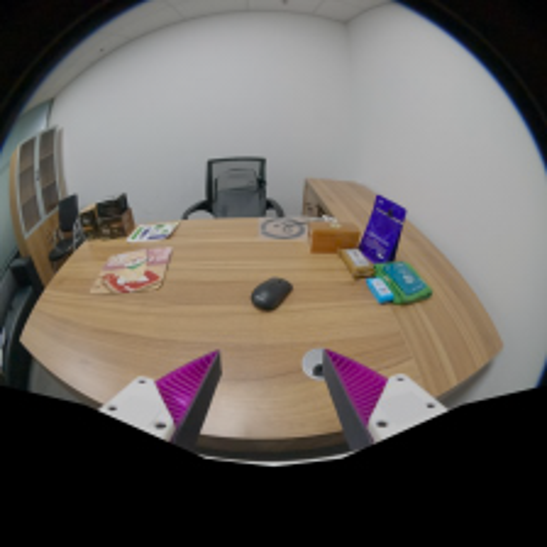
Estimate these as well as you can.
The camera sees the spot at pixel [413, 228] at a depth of 88.0 centimetres.
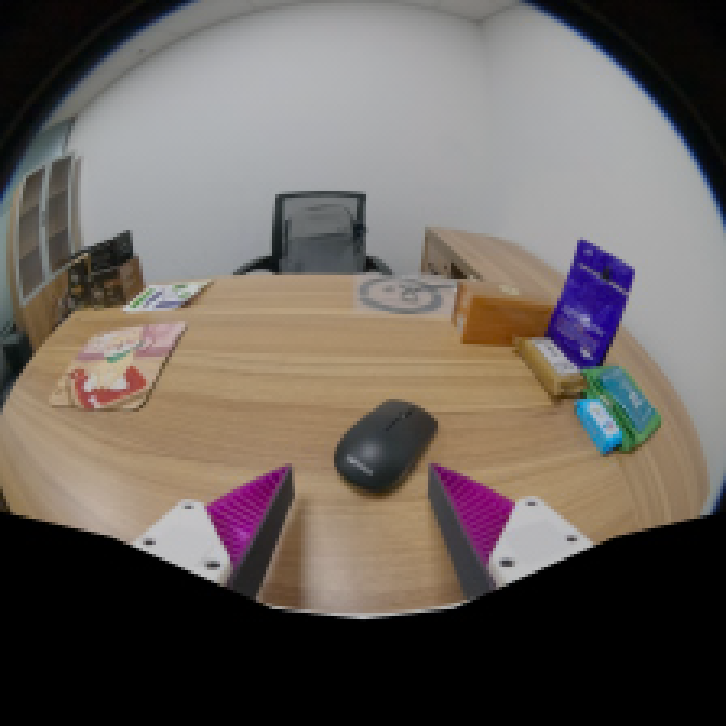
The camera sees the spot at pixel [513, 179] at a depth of 109.2 centimetres.
